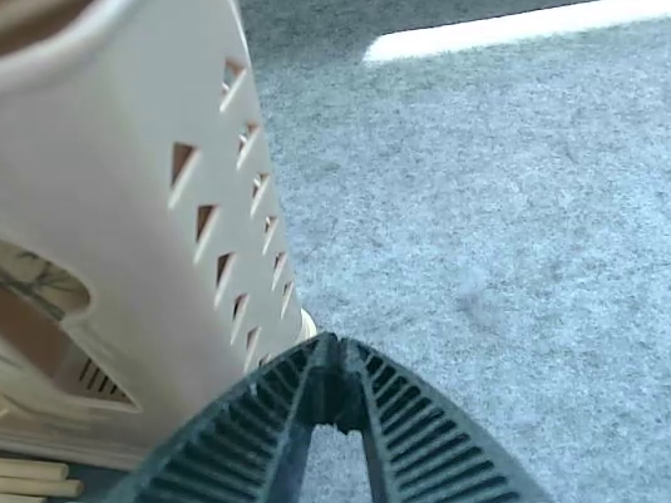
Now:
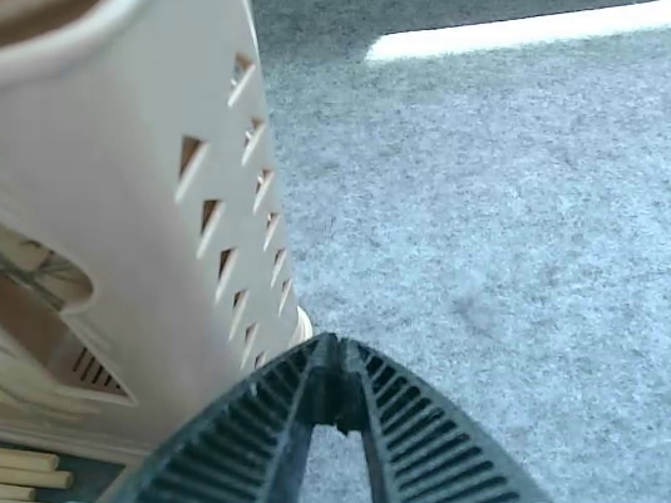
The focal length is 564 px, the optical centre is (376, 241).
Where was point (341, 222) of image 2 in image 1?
[343, 224]
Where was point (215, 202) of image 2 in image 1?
[210, 208]
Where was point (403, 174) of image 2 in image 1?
[403, 174]
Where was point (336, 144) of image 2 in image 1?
[336, 146]
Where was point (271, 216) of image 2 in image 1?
[270, 219]
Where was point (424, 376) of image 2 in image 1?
[428, 375]
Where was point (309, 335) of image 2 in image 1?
[311, 336]
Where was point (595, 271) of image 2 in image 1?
[599, 264]
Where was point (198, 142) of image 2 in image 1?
[191, 148]
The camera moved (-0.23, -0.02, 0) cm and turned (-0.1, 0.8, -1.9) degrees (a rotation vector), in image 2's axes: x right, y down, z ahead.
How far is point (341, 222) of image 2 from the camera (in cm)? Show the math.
Same point in image 1: (343, 224)
Lens distortion: small
With the camera's turn undone = (343, 224) rotated by (0.1, -0.8, 1.9) degrees = (336, 222)
Disparity in x = 336 - 341 = -5 px, too small to triangulate
Estimated depth ≈ 25.6 cm
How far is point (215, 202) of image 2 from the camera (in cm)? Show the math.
Same point in image 1: (210, 208)
Lens distortion: small
With the camera's turn undone = (210, 208) rotated by (0.1, -0.8, 1.9) degrees = (203, 201)
Disparity in x = 203 - 215 = -12 px
Pixels from centre = 203 - 376 = -173 px
Depth = (focal length * move right - pixels from centre * move ahead) / disparity = (564 * (-0.23) - (-173) * 0) / (-12) = (-129.72 - 0) / (-12) = -129.72 / (-12) = 10.8 cm
